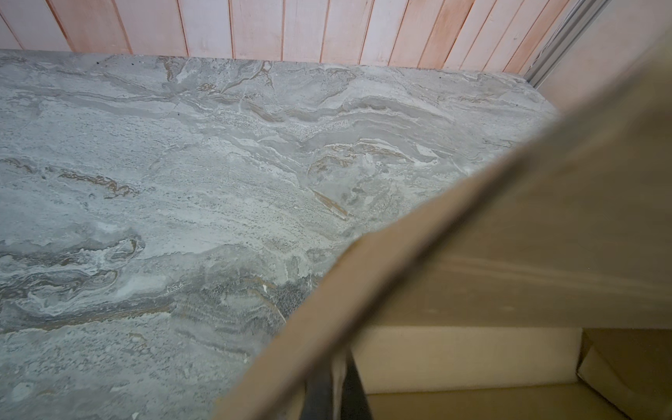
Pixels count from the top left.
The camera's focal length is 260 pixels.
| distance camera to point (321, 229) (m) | 0.28 |
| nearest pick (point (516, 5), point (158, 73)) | point (158, 73) |
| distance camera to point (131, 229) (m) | 0.23 |
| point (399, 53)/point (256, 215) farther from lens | point (399, 53) |
